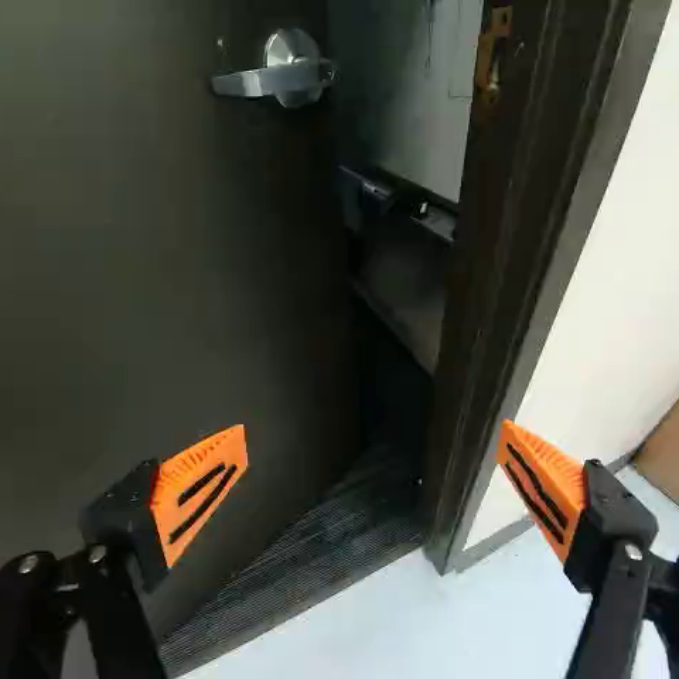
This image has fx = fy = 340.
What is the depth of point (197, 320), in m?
0.486
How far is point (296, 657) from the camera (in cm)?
74.1
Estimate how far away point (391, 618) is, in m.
0.795
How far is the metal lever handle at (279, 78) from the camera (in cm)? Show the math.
Physical span ≈ 14.5 cm
Opposite edges: (214, 90), (336, 69)
Span in pixels = √((336 − 214)² + (90 − 69)²) = 124 px
Distance from the camera = focal length × physical span ÷ span in pixels = 340 × 14.5 ÷ 124 = 39.8 cm
